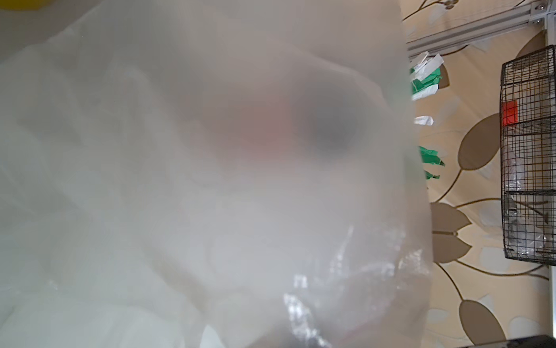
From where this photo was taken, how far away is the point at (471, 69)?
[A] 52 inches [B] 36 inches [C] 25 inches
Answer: [C]
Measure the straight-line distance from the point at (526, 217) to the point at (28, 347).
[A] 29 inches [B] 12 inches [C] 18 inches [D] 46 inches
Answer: [A]
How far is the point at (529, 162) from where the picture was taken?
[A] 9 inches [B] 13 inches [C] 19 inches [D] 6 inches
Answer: [C]
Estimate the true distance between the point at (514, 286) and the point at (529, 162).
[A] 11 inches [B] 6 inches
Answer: [A]
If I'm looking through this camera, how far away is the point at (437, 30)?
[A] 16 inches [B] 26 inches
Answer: [B]
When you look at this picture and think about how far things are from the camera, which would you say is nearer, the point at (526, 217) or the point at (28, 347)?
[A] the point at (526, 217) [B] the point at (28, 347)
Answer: [B]
